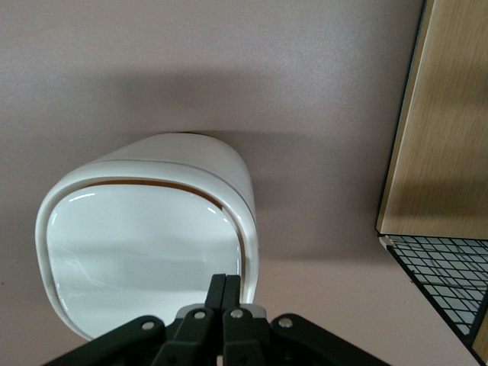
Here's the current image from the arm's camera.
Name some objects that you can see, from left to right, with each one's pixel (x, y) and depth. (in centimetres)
wooden cabinet: [437, 185], 27.8 cm
black wire mesh rack: [452, 274], 25.1 cm

